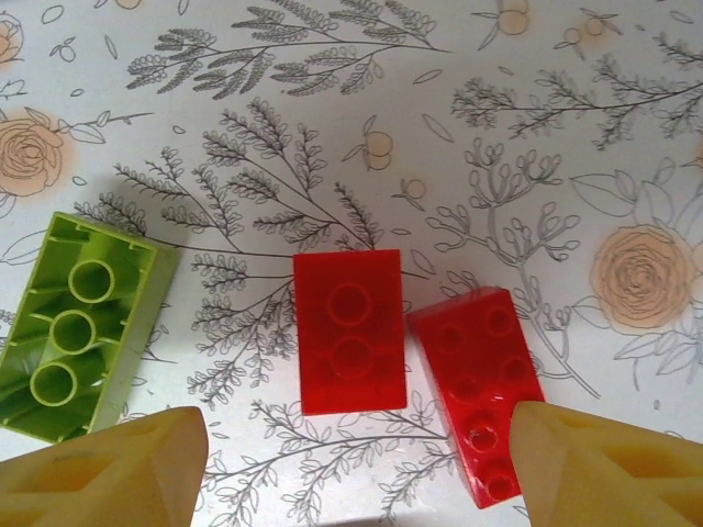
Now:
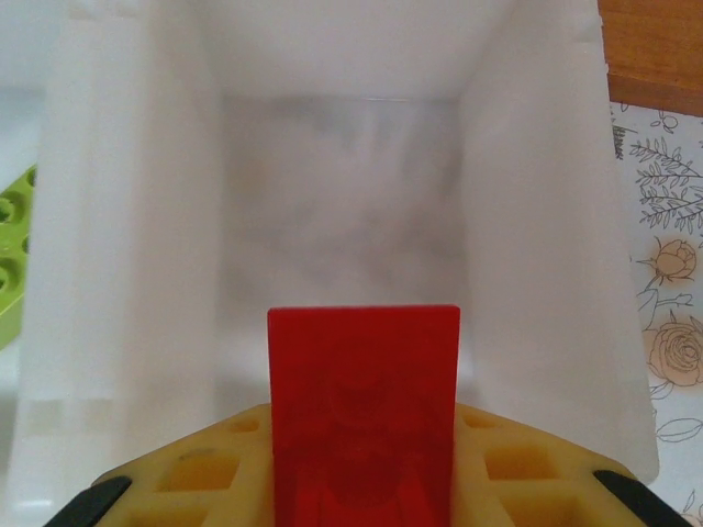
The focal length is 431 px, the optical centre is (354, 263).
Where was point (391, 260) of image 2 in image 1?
out of view
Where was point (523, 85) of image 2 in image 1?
out of view
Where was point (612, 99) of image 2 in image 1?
out of view
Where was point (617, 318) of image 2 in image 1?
out of view
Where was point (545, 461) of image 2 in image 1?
on the gripper
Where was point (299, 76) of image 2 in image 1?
out of view
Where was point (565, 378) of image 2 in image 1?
out of view
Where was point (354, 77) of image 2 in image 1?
out of view
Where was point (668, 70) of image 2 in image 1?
out of view
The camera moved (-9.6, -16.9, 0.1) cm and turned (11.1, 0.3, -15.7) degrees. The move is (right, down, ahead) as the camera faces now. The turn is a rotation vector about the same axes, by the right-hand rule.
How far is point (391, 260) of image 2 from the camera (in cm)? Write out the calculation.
Match in image 1: out of view, so can't triangulate
Depth by eye ≈ 17.0 cm
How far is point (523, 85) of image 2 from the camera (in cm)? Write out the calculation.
Match in image 1: out of view, so can't triangulate
Depth by eye ≈ 12.7 cm
